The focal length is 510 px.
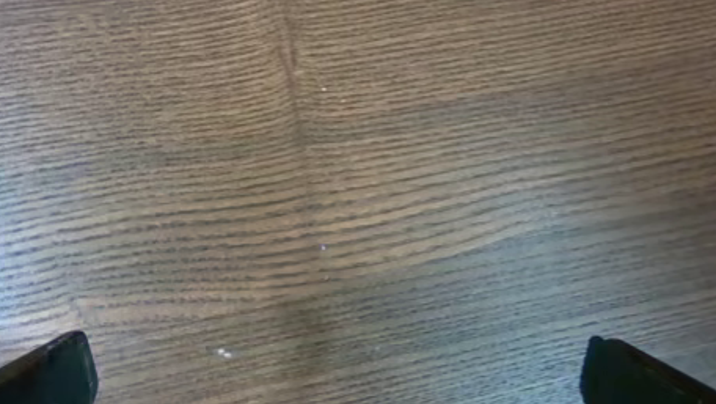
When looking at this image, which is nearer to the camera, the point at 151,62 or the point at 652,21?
the point at 151,62

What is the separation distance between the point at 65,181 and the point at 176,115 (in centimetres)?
3.9

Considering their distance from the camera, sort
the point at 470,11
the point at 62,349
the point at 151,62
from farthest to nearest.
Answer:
the point at 470,11
the point at 151,62
the point at 62,349

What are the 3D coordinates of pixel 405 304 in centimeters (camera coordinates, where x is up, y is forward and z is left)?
(-3.4, 17.2, -1.6)

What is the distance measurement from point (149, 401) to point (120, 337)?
0.85 inches

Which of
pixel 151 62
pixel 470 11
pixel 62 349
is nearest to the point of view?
pixel 62 349

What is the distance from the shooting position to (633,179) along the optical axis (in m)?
0.190

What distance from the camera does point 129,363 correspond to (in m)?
0.156

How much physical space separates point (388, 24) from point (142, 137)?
0.091 m

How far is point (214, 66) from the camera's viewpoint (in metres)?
0.165

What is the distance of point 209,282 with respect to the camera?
162mm

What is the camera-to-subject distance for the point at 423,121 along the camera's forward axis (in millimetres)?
177

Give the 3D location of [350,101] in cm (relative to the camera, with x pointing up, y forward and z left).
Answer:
(3.4, 17.2, 0.2)

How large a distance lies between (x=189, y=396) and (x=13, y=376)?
0.093m

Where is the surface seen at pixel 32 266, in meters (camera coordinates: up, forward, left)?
(-0.019, 0.153, 0.098)

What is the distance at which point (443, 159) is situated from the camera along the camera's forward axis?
17.7 centimetres

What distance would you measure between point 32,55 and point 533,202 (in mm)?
173

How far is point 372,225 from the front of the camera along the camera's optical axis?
0.563 feet

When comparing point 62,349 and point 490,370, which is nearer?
point 62,349

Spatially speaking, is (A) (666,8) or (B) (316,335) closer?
(B) (316,335)

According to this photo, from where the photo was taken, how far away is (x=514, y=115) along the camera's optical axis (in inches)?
7.19

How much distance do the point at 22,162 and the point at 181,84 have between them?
2.10 inches

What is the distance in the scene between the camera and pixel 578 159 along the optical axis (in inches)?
7.33
